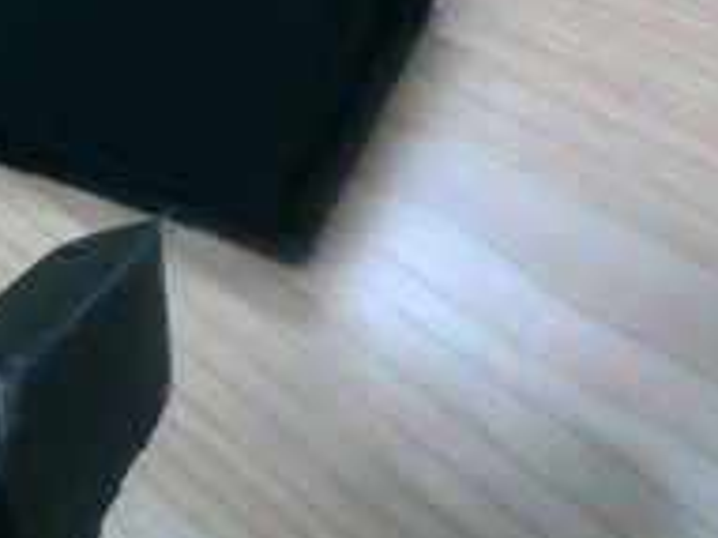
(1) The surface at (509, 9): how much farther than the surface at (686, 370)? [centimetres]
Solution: 4.2 cm
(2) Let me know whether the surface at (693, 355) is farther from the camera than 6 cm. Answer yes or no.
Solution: yes
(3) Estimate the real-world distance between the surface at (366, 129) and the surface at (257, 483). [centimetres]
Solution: 7.0 cm
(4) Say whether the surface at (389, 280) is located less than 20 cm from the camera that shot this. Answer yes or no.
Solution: yes
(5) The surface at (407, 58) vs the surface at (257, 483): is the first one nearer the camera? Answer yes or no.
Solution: no
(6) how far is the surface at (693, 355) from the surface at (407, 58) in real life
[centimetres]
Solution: 8.3 cm
